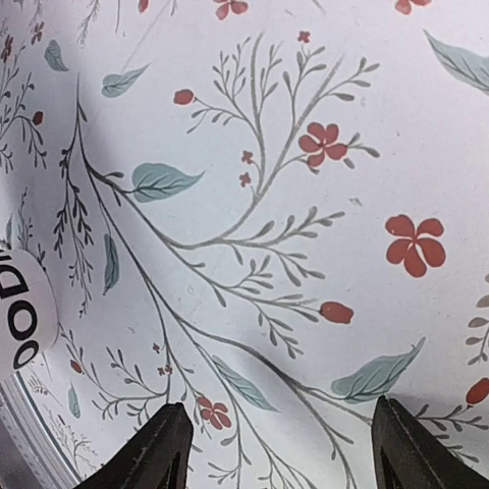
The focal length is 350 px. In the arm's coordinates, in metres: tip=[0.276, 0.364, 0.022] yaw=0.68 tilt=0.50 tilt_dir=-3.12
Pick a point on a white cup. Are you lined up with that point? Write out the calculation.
White cup: pixel (2, 320)
Where the gripper would land: (295, 396)
Offset right in the picture ≈ -0.125 m
Offset up in the picture ≈ 0.016 m
Picture right, in the arm's axes = (cos(yaw), sin(yaw)) = (cos(0.68), sin(0.68)) = (0.778, 0.629)
Picture up, in the arm's axes = (-sin(yaw), cos(yaw)) = (-0.629, 0.778)
Move = offset right × picture right + offset up × picture up = -0.125 × (0.778, 0.629) + 0.016 × (-0.629, 0.778) = (-0.107, -0.066) m
Target = tip + move = (0.276, 0.364) + (-0.107, -0.066) = (0.169, 0.298) m
Distance to move = √((-0.107)² + (-0.066)²) = 0.126 m
Lined up (within 0.02 m)? 0.126 ≥ 0.02, so no
